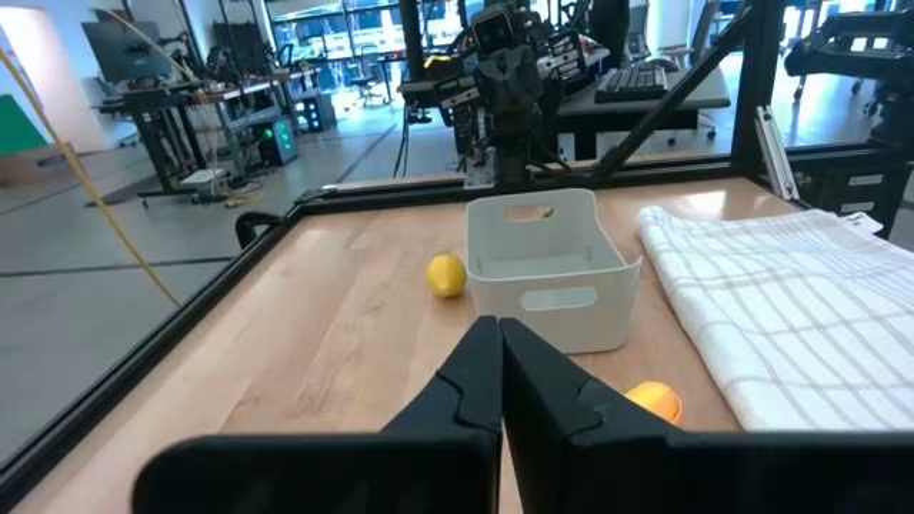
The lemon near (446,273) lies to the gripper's left.
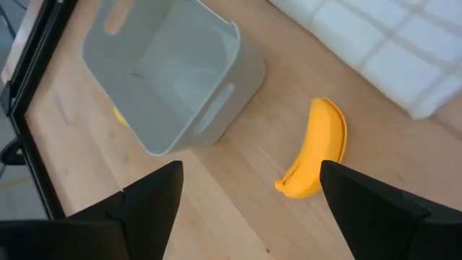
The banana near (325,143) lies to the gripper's right.
